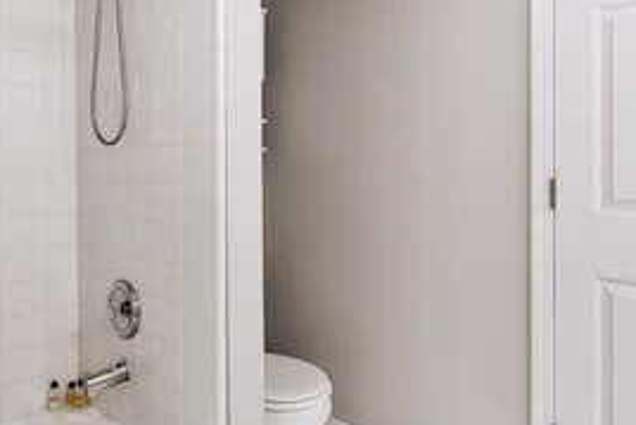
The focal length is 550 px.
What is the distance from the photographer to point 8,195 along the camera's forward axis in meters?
1.67

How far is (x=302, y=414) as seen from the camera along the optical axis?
188 cm

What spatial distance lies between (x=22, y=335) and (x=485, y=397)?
1.51 m

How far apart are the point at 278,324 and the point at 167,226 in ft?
3.78

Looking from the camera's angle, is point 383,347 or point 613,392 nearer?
point 613,392

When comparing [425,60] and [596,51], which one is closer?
[596,51]

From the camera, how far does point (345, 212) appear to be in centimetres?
223

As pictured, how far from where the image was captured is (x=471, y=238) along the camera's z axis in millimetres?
1896

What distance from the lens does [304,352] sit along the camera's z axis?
8.00 ft

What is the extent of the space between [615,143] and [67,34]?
1.74m

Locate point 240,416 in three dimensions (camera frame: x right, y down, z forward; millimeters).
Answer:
(-212, 509, 1445)

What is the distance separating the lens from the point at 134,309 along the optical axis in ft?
5.32

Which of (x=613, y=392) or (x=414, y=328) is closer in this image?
(x=613, y=392)

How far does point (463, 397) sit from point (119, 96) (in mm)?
1496

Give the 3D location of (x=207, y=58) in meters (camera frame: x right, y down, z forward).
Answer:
(-0.29, -0.40, 1.34)

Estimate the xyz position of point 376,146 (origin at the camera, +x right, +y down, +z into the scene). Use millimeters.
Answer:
(201, -266, 2101)

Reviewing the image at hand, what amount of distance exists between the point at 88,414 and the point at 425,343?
116 cm

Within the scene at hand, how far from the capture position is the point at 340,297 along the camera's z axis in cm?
228

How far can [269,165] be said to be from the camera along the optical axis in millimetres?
2511

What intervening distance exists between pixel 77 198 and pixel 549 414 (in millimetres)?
1642

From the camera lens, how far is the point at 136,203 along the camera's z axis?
1.60m
